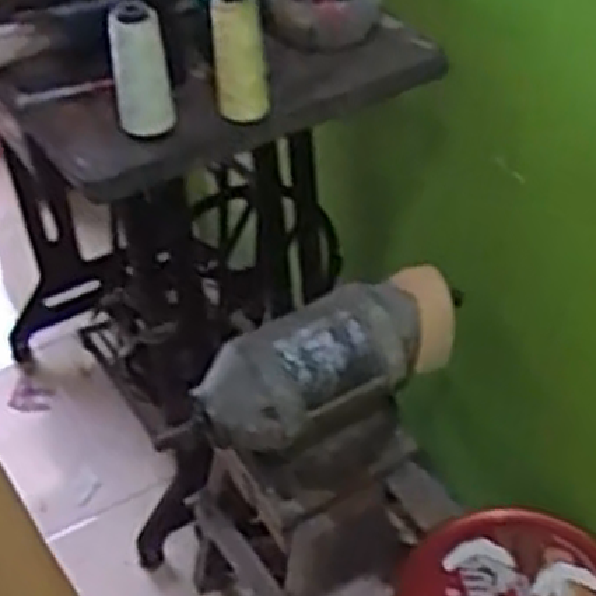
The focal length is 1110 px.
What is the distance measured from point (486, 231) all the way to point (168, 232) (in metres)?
0.422

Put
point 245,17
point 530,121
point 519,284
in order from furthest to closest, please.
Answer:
point 519,284, point 530,121, point 245,17

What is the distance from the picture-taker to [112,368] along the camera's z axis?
175.8 cm

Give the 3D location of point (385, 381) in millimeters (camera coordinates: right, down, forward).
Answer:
(88, 84, 1114)

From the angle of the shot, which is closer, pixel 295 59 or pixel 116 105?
pixel 116 105

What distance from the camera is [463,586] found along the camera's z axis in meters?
1.243

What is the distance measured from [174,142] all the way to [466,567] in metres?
0.599

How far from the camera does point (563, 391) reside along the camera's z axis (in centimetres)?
123.7

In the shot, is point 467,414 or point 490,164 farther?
point 467,414

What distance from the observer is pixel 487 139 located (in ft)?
3.736

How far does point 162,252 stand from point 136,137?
1.430 ft

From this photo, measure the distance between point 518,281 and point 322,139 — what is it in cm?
27.9

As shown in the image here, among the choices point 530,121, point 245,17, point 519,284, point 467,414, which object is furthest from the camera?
point 467,414

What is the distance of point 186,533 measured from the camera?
149.6 cm

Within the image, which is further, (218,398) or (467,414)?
(467,414)

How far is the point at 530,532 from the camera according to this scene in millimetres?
1274

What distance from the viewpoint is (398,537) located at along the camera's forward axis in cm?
153.5

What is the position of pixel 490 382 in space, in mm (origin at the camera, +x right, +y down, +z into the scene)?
(232, 102, 1329)

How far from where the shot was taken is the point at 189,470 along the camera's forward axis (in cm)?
148.5

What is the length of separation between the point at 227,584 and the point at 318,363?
0.518m

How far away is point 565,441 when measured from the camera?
1.269 m

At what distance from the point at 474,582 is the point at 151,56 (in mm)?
690

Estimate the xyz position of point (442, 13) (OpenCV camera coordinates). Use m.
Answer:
(0.147, -0.287, 1.138)
